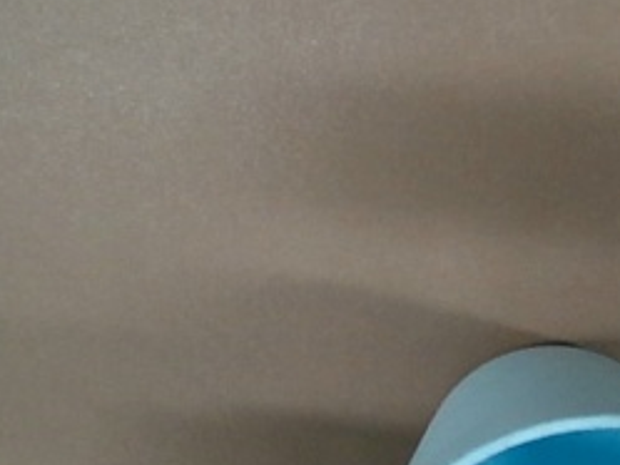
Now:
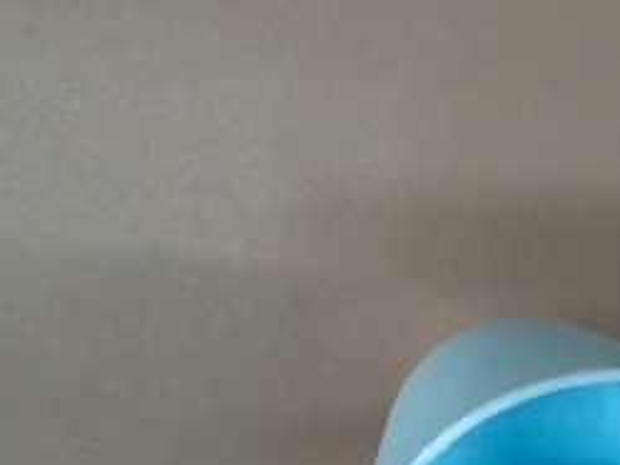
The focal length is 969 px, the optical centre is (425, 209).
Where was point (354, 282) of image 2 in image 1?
[482, 146]
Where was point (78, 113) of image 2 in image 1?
out of view
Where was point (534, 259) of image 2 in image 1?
out of view
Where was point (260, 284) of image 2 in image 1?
[353, 144]
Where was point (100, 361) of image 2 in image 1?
[139, 239]
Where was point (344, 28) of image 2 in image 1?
out of view
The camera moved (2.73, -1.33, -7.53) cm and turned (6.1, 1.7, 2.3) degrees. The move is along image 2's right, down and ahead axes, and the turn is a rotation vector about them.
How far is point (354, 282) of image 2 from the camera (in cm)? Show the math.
In image 1: (482, 146)
Lens distortion: small
Without the rotation = (482, 146) rotated by (-6.1, -1.7, -2.3) degrees = (453, 248)
Parallax in x = 453 - 354 = 99 px
Pixels from centre = 453 - 425 = 28 px
Depth = (focal length * move right - pixels from centre * move ahead) / parallax = (969 * 2.73 - 28 * (-7.53)) / 99 = (2645.37 - (-210.84)) / 99 = 2856.21 / 99 = 28.9 cm
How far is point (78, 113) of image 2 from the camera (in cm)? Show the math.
In image 1: out of view, so can't triangulate
Depth: about 29.0 cm
